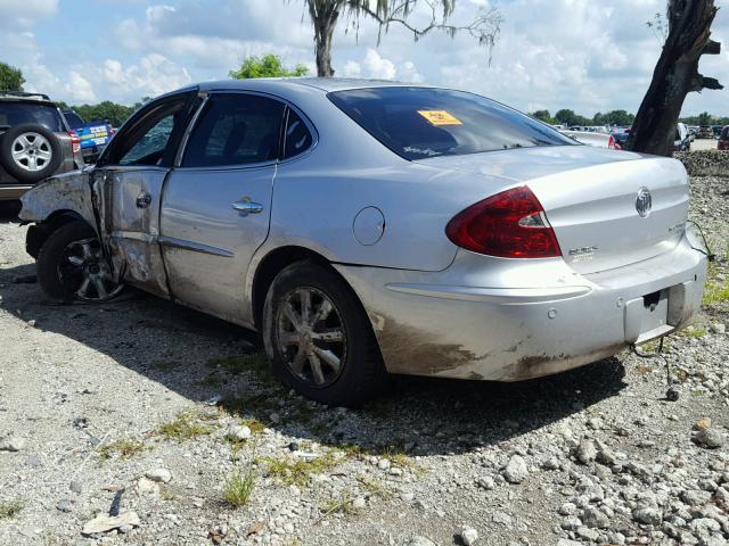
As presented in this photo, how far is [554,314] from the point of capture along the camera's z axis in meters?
2.97

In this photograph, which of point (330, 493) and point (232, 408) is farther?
point (232, 408)

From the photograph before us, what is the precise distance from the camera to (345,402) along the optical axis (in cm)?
357

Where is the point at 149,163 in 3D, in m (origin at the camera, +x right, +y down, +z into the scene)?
(-1.36, -0.70, 4.77)

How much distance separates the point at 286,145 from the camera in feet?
12.7

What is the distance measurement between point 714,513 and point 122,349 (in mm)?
3400

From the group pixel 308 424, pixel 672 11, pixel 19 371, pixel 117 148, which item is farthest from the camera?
pixel 672 11

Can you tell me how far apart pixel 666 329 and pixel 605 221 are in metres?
0.66

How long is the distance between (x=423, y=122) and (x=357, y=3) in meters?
16.7

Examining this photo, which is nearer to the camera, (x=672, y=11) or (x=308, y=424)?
(x=308, y=424)

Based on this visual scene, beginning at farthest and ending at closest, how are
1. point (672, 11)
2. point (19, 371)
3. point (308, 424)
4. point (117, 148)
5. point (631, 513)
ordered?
point (672, 11)
point (117, 148)
point (19, 371)
point (308, 424)
point (631, 513)

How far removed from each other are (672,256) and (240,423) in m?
2.18

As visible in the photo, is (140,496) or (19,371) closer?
(140,496)

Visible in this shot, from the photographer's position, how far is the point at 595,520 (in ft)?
8.76

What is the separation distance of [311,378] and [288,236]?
2.33 ft

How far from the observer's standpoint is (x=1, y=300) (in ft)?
19.2

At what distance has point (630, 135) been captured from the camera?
31.2ft

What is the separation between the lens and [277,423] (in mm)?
3535

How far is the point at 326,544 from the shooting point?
102 inches

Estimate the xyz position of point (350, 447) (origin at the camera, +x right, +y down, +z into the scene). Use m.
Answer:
(-0.06, 0.76, 3.29)

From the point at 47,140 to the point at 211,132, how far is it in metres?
5.82

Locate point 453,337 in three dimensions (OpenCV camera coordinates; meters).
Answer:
(0.37, 0.26, 3.08)

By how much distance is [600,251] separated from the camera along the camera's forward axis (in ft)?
10.4
